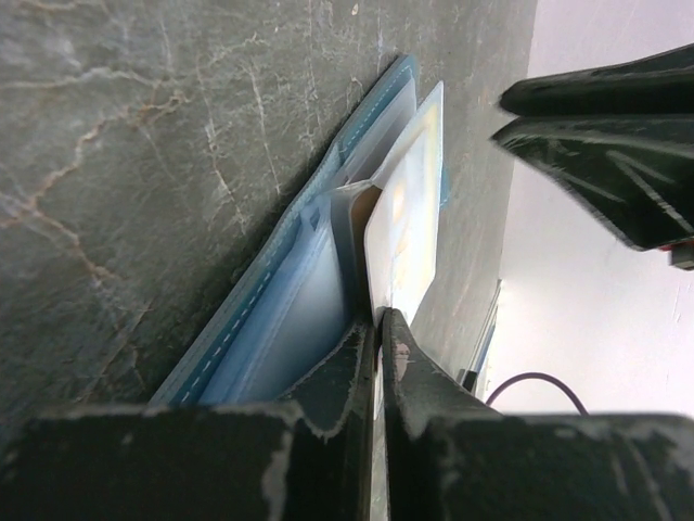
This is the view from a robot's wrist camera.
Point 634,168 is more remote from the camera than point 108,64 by 9.4 cm.
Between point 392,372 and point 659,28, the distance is 57.2 cm.
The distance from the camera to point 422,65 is 17.7 cm.
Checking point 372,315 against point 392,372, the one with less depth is point 392,372.
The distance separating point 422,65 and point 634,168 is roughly 8.6 cm.
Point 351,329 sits 12.4 cm from the camera.
